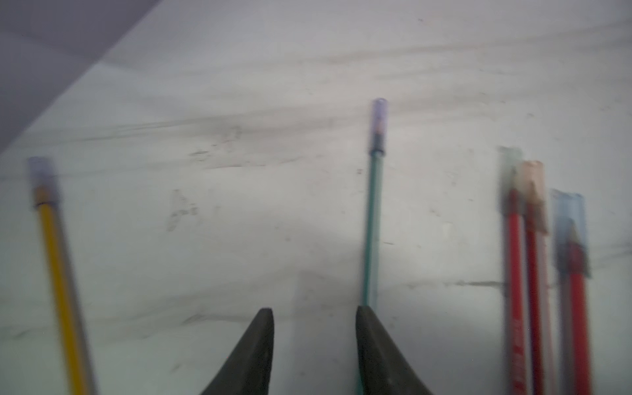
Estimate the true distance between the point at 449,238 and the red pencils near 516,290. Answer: They're about 3.9 cm apart.
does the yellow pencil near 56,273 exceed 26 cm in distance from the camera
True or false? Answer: false
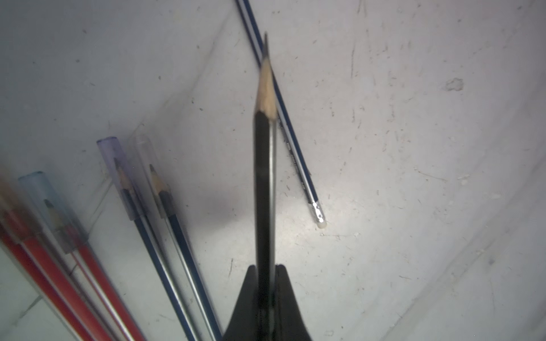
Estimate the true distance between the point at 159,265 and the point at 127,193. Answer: They're about 4.9 cm apart.
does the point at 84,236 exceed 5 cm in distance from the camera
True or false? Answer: true
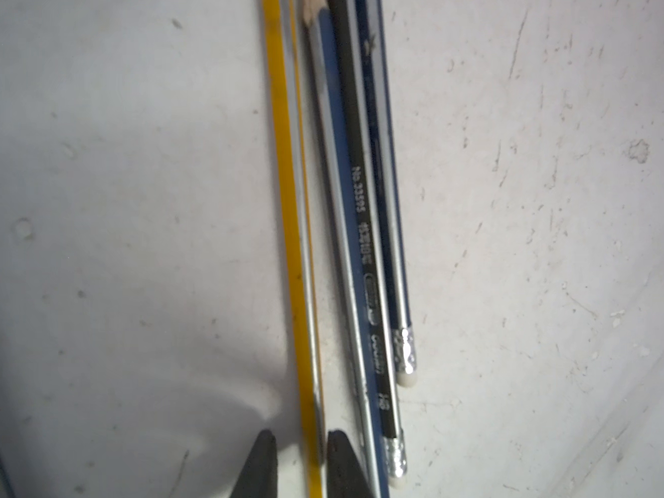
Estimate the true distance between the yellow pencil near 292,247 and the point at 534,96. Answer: They're about 9.8 cm apart.
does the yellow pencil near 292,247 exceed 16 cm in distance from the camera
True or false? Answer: false
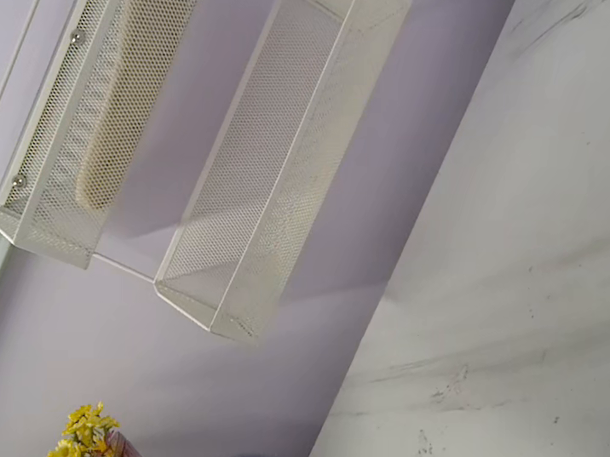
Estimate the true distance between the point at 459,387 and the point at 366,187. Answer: They're about 27.6 cm apart.
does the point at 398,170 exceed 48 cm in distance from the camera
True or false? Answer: true
